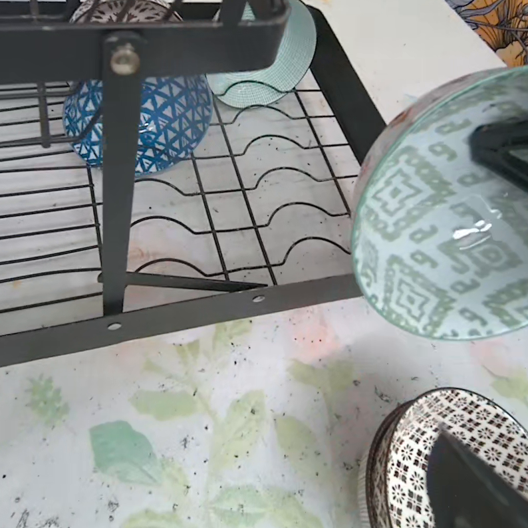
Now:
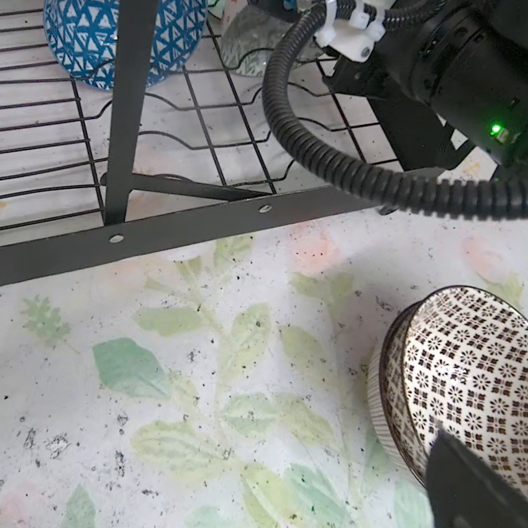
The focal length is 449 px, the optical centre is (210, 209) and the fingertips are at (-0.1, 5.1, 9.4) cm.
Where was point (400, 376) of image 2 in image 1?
[384, 482]
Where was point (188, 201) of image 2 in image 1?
[183, 293]
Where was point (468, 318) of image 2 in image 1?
[462, 420]
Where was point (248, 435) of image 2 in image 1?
out of view
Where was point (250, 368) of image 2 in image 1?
[242, 457]
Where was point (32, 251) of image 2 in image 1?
[36, 338]
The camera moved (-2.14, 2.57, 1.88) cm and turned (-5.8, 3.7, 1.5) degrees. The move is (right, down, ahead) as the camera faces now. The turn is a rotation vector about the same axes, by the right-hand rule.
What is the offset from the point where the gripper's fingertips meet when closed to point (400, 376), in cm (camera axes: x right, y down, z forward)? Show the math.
Match in image 1: (384, 482)
Lens distortion: small
With the camera's turn undone = (384, 482) rotated by (5.8, -3.7, -1.5) degrees = (349, 414)
Disparity in x = 349 − 400 = -51 px
Pixels from centre = 349 − 210 = 139 px
Depth = (focal length × move right − pixels from centre × move ahead) / disparity = (449 × (-2.14) − 139 × 1.88) / (-51) = (-960.86 − 261.32) / (-51) = -1222.18 / (-51) = 24.0 cm
Right of the camera ≈ 10.2 cm
Down from the camera ≈ 8.3 cm
Offset = (right, down, depth) − fingertips = (10.2, 8.3, 24.0) − (-0.1, 5.1, 9.4) = (10.3, 3.2, 14.6) cm
If I closed now, would that point be between the fingertips? no
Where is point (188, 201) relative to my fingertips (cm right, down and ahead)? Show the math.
Match in image 1: (183, 293)
Lens distortion: small, but non-square pixels can throw off triangulation
Depth ≈ 34.0 cm
Right of the camera = (x − centre x) × depth / focal length = (188 − 210) × 34.0 / 449 = -1.7 cm
Down from the camera = (y − centre y) × depth / focal length = (201 − 209) × 34.0 / 449 = -0.6 cm
Offset = (right, down, depth) − fingertips = (-1.7, -0.6, 34.0) − (-0.1, 5.1, 9.4) = (-1.6, -5.7, 24.6) cm
If I closed now, would that point be between the fingertips? no
